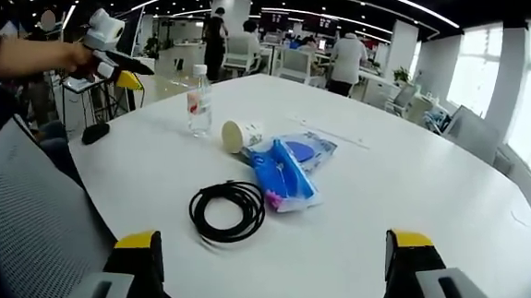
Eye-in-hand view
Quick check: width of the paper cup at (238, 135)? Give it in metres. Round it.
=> I'd say 0.06 m.
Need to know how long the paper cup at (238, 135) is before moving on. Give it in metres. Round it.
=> Roughly 0.09 m.
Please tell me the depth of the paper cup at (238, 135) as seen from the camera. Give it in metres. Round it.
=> The camera is 0.40 m from the paper cup at (238, 135).
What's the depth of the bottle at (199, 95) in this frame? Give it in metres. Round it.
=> It's roughly 0.41 m from the lens.
